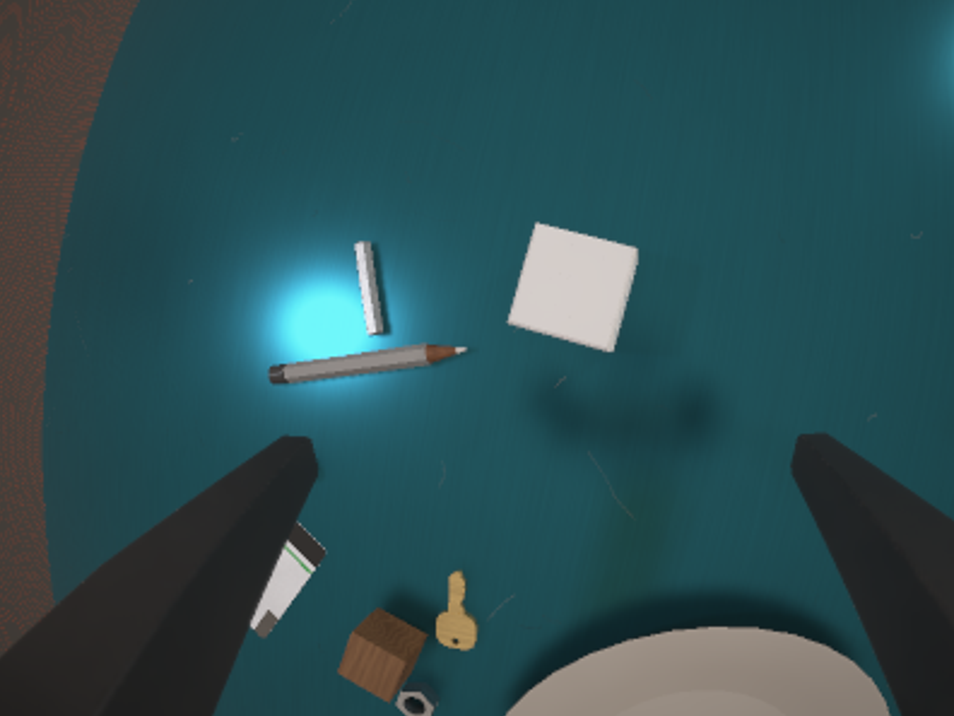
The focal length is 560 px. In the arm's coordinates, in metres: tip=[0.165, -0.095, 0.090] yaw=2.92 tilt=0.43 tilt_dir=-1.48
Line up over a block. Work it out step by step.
Block: pixel (574, 288)
Going straight down, the gripper lands at: (599, 399)
Gap right in the picture ≈ -0.006 m
Gap up in the picture ≈ 0.045 m
Picture right, in the arm's axes = (cos(yaw), sin(yaw)) = (cos(2.92), sin(2.92)) = (-0.976, 0.220)
Picture up, in the arm's axes = (-sin(yaw), cos(yaw)) = (-0.220, -0.976)
Move = gap right × picture right + gap up × picture up = -0.006 × (-0.976, 0.220) + 0.045 × (-0.220, -0.976) = (-0.004, -0.045) m
Goal = tip + move = (0.165, -0.095) + (-0.004, -0.045) = (0.161, -0.140) m
Length of the move = √((-0.004)² + (-0.045)²) = 0.045 m
Lined up before moving (within 0.02 m)? 0.045 ≥ 0.02, so no
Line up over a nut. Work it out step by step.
Nut: pixel (413, 705)
Going straight down, the gripper lands at: (599, 399)
Gap right in the picture ≈ -0.096 m
Gap up in the picture ≈ -0.169 m
Picture right, in the arm's axes = (cos(yaw), sin(yaw)) = (cos(2.92), sin(2.92)) = (-0.976, 0.220)
Picture up, in the arm's axes = (-sin(yaw), cos(yaw)) = (-0.220, -0.976)
Move = gap right × picture right + gap up × picture up = -0.096 × (-0.976, 0.220) + (-0.169) × (-0.220, -0.976) = (0.131, 0.144) m
Goal = tip + move = (0.165, -0.095) + (0.131, 0.144) = (0.296, 0.049) m
Length of the move = √(0.131² + 0.144²) = 0.195 m
Lined up before moving (within 0.02 m)? 0.195 ≥ 0.02, so no
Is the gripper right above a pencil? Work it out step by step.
Pencil: pixel (360, 362)
Going straight down, the gripper lands at: (599, 399)
Gap right in the picture ≈ -0.109 m
Gap up in the picture ≈ 0.016 m
Picture right, in the arm's axes = (cos(yaw), sin(yaw)) = (cos(2.92), sin(2.92)) = (-0.976, 0.220)
Picture up, in the arm's axes = (-sin(yaw), cos(yaw)) = (-0.220, -0.976)
Move = gap right × picture right + gap up × picture up = -0.109 × (-0.976, 0.220) + 0.016 × (-0.220, -0.976) = (0.103, -0.040) m
Goal = tip + move = (0.165, -0.095) + (0.103, -0.040) = (0.268, -0.135) m
Length of the move = √(0.103² + (-0.040)²) = 0.110 m
Lined up (within 0.02 m)? 0.110 ≥ 0.02, so no
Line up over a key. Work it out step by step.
Key: pixel (456, 618)
Going straight down, the gripper lands at: (599, 399)
Gap right in the picture ≈ -0.068 m
Gap up in the picture ≈ -0.109 m
Picture right, in the arm's axes = (cos(yaw), sin(yaw)) = (cos(2.92), sin(2.92)) = (-0.976, 0.220)
Picture up, in the arm's axes = (-sin(yaw), cos(yaw)) = (-0.220, -0.976)
Move = gap right × picture right + gap up × picture up = -0.068 × (-0.976, 0.220) + (-0.109) × (-0.220, -0.976) = (0.090, 0.091) m
Goal = tip + move = (0.165, -0.095) + (0.090, 0.091) = (0.255, -0.004) m
Length of the move = √(0.090² + 0.091²) = 0.128 m
Lined up before moving (within 0.02 m)? 0.128 ≥ 0.02, so no
